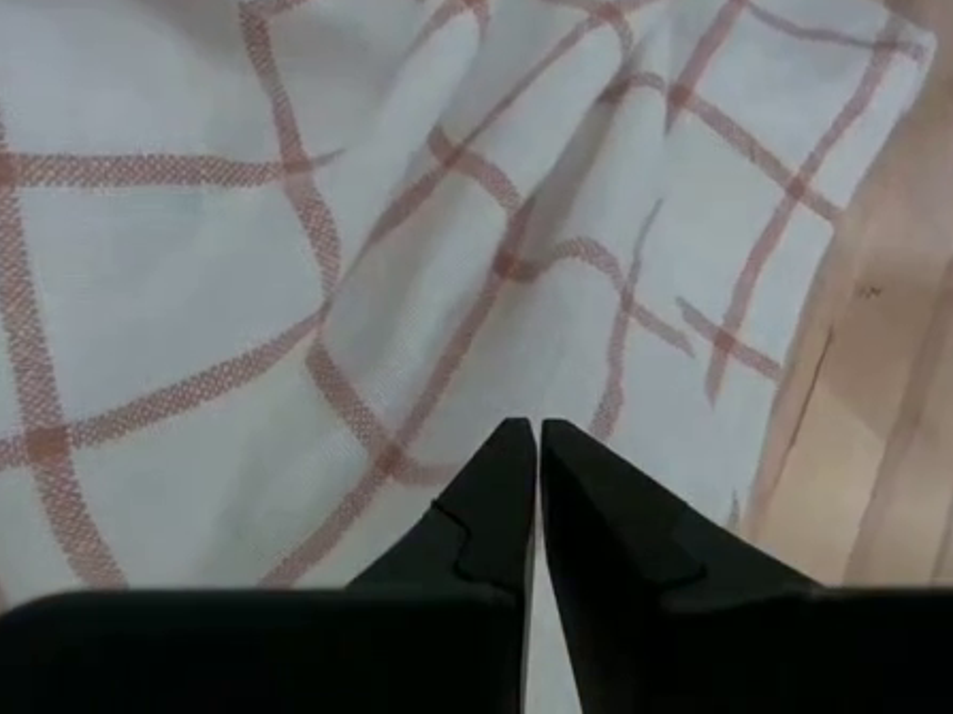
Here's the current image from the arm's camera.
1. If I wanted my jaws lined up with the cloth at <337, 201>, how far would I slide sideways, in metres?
0.048 left
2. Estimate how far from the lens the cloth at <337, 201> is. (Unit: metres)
0.185
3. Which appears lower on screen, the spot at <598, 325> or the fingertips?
the fingertips
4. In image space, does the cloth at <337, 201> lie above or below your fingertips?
above
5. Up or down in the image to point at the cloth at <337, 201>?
up
